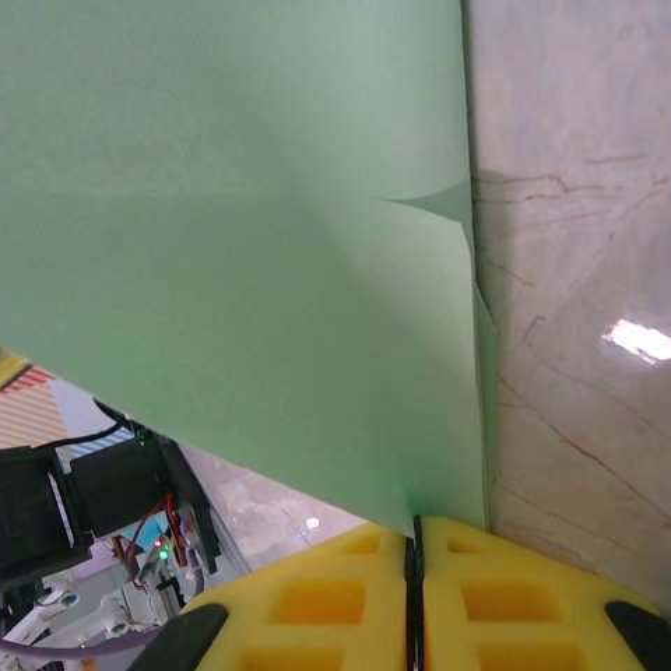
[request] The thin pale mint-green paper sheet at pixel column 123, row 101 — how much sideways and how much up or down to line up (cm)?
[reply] 3.8 centimetres left; 6.9 centimetres up
